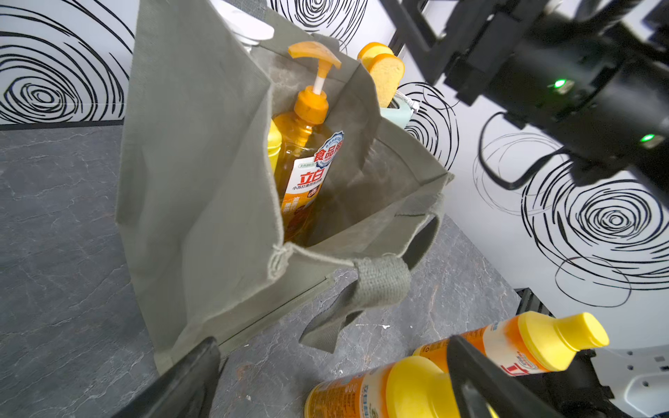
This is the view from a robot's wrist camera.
Prompt: Estimate how much forward motion is left before the fingertips draw level with the yellow bottle at pixel (533, 343). (Unit: inches) Format: JSON
Response: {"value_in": 3.7}

Prompt: Looking at the wrist feed, should the fingers be moved up or down to point at the yellow bottle at pixel (533, 343)? Format: JSON
Response: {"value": "down"}

Prompt: What's the left-right separation from the fingertips to the yellow bottle at pixel (533, 343)? (Unit: inches) Format: JSON Positive means right.
Response: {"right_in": 8.1}

